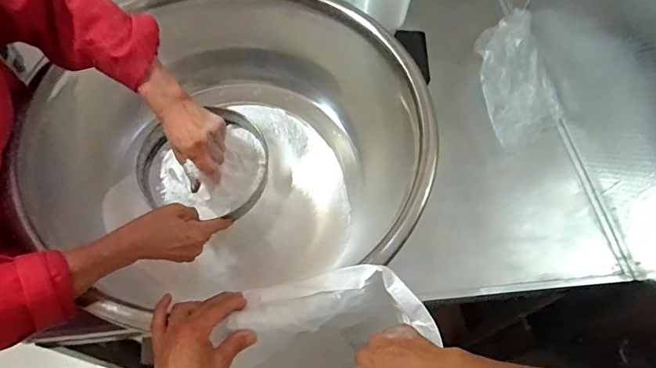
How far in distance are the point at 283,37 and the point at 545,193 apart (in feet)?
2.047

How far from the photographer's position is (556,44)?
3.390 ft

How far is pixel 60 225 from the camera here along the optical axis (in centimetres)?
64.5

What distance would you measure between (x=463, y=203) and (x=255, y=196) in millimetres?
438

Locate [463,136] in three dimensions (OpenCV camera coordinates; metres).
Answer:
(0.296, -0.104, 0.983)

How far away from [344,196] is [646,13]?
0.648m

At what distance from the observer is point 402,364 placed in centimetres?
47.6

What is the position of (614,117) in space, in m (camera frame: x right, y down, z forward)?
(0.593, -0.138, 0.940)

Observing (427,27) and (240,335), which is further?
(427,27)

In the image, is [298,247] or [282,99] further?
[282,99]

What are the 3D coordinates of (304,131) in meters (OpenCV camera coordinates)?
(-0.049, -0.110, 0.924)

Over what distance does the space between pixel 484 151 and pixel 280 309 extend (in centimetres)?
61.4

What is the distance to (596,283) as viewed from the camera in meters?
0.817

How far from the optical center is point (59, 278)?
499mm

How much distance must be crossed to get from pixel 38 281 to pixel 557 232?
2.816ft

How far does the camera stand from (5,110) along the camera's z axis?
0.607 m

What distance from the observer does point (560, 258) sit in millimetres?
840

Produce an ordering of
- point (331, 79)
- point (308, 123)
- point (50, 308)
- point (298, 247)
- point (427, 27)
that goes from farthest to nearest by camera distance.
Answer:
1. point (427, 27)
2. point (308, 123)
3. point (331, 79)
4. point (298, 247)
5. point (50, 308)

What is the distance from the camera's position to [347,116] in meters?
0.866

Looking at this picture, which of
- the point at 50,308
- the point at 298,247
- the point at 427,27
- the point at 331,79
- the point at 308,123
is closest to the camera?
the point at 50,308

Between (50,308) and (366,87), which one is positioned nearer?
(50,308)

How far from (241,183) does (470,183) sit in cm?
46.2

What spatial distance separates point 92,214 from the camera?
0.731 meters
